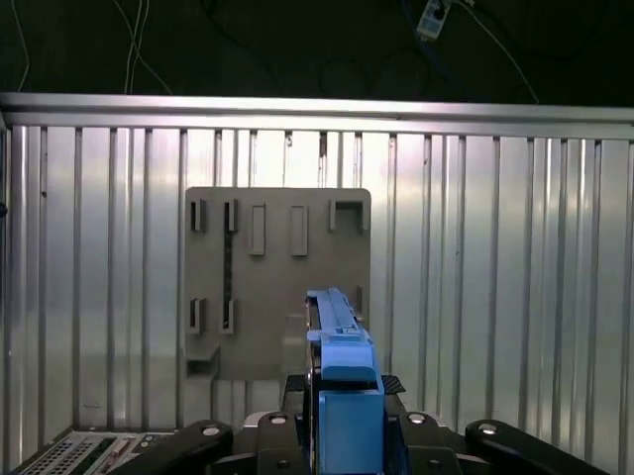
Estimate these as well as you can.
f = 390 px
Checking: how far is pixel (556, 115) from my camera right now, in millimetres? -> 440 mm
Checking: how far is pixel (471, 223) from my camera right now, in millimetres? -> 451 mm
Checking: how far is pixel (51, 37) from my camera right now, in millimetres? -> 1258 mm
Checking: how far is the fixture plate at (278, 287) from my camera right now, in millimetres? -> 439 mm
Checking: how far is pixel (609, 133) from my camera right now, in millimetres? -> 448 mm
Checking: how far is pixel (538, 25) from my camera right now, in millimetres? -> 1244 mm
